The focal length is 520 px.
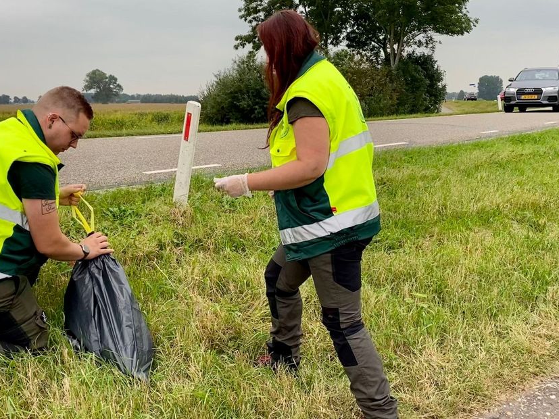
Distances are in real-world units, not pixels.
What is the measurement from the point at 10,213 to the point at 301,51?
4.97 ft

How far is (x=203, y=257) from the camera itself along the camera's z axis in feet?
12.7

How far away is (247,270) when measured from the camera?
3564 mm

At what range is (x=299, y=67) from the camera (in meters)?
2.04

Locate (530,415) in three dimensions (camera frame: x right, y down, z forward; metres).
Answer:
(1.13, 0.93, 2.39)

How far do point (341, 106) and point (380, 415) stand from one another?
1.23 metres

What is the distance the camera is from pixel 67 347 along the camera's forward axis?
256cm

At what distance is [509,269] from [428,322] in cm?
111

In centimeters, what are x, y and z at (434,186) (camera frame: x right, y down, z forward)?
(177, -27, 600)

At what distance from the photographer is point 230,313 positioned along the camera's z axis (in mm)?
3108

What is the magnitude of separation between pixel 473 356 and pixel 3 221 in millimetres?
2440

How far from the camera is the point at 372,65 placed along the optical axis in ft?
98.6

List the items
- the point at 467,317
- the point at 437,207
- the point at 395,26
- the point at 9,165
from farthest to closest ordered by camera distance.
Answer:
the point at 395,26 > the point at 437,207 > the point at 467,317 > the point at 9,165

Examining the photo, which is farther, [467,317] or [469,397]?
[467,317]

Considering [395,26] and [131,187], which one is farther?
[395,26]

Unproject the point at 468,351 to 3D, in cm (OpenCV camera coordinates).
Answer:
(100, 75, 281)

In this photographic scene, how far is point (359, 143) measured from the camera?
2028mm

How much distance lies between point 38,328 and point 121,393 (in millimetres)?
648

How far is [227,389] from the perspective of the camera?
7.82ft

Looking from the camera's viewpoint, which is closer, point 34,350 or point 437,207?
point 34,350

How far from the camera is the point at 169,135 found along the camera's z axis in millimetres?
12638

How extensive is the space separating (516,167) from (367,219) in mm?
6023

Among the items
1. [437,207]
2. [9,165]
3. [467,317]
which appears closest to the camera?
[9,165]
